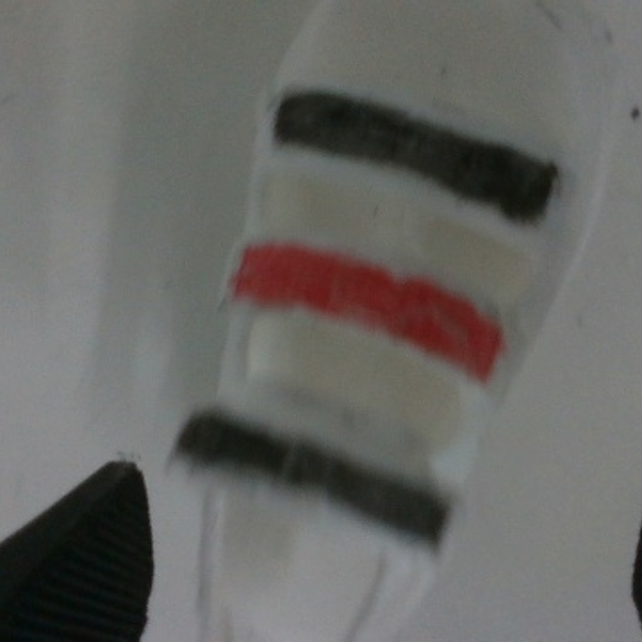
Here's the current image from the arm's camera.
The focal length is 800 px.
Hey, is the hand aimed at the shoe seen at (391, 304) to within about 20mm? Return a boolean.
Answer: False
